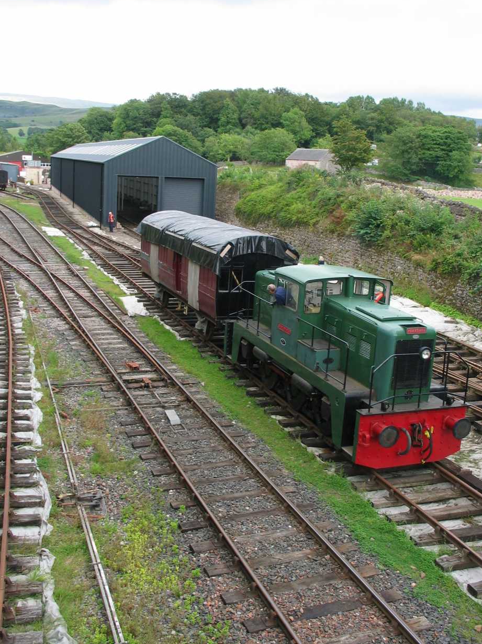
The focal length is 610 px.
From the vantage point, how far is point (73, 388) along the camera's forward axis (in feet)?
42.6

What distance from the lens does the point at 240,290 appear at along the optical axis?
15.2 meters

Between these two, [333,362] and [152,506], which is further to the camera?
[333,362]

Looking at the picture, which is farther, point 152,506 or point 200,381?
point 200,381

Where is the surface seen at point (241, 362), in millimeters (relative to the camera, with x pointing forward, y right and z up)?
(14824, 14, -988)

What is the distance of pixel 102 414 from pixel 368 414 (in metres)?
5.22

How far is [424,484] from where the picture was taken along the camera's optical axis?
970cm

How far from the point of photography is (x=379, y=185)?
31.2 meters

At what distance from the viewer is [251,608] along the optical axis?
22.0 ft

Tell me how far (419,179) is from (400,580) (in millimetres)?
49441

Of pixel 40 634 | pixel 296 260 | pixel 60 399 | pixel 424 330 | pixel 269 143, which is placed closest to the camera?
pixel 40 634

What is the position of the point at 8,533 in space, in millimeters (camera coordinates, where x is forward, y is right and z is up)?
(7529, -2859, -2605)

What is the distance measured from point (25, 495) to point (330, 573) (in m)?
4.22

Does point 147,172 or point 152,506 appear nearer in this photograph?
point 152,506

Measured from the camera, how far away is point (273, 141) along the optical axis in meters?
68.6

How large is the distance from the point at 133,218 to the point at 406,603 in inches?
1687

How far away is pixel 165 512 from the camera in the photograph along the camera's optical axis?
856 centimetres

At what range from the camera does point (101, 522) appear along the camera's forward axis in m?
8.19

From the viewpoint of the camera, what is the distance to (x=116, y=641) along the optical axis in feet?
19.7

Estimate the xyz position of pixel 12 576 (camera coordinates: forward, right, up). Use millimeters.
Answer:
(6845, -2557, -2841)

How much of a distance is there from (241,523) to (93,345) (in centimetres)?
842

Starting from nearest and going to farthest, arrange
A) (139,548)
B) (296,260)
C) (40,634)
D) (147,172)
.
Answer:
(40,634) < (139,548) < (296,260) < (147,172)

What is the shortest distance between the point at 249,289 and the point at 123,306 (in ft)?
20.5
